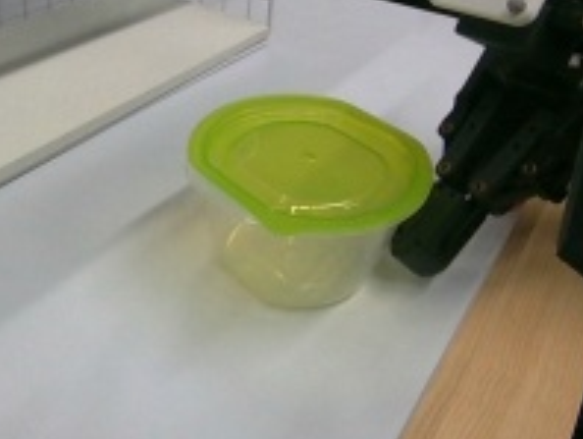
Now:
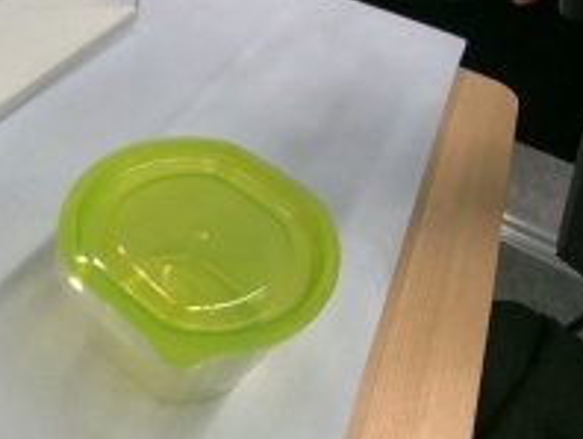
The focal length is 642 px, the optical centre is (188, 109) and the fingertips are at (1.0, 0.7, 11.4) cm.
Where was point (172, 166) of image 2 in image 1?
[285, 115]
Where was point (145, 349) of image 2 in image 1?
[255, 229]
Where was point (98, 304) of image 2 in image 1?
[217, 193]
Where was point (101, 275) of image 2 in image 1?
[222, 176]
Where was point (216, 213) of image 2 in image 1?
[322, 149]
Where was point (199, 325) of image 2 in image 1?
[307, 214]
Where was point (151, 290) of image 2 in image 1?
[266, 191]
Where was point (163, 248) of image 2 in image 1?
[277, 170]
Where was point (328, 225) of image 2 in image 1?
[422, 155]
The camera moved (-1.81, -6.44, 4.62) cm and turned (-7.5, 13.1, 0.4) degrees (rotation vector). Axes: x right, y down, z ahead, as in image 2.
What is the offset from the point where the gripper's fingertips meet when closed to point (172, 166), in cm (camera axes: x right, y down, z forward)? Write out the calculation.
Same point in image 1: (285, 115)
Lens distortion: small
Without the rotation = (285, 115) rotated by (7.5, -13.1, -0.4) degrees = (137, 30)
Parallax in y = 30 − 166 = -136 px
Pixels from centre = 30 − 109 = -79 px
Depth = (focal length × move down − pixels from centre × move ahead) / parallax = (642 × (-6.44) − (-79) × 4.62) / (-136) = (-4134.48 − (-364.98)) / (-136) = -3769.5 / (-136) = 27.7 cm
Right of the camera = (x − centre x) × depth / focal length = (172 − 188) × 27.7 / 642 = -0.7 cm
Down from the camera = (y − centre y) × depth / focal length = (166 − 109) × 27.7 / 642 = 2.5 cm
Offset = (right, down, depth) − fingertips = (-0.7, 2.5, 27.7) − (1.0, 0.7, 11.4) = (-1.7, 1.8, 16.3) cm
Is that point where the fingertips would close? no
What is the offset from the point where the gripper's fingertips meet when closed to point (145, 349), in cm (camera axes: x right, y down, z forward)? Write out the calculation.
Same point in image 1: (255, 229)
Lens distortion: small
Without the rotation = (255, 229) rotated by (7.5, -13.1, -0.4) degrees = (108, 143)
Parallax in y = 143 − 349 = -206 px
Pixels from centre = 143 − 109 = 34 px
Depth = (focal length × move down − pixels from centre × move ahead) / parallax = (642 × (-6.44) − 34 × 4.62) / (-206) = (-4134.48 − 157.08) / (-206) = -4291.56 / (-206) = 20.8 cm
Right of the camera = (x − centre x) × depth / focal length = (145 − 188) × 20.8 / 642 = -1.4 cm
Down from the camera = (y − centre y) × depth / focal length = (349 − 109) × 20.8 / 642 = 7.8 cm
Offset = (right, down, depth) − fingertips = (-1.4, 7.8, 20.8) − (1.0, 0.7, 11.4) = (-2.4, 7.1, 9.4) cm
Is that point where the fingertips would close? no
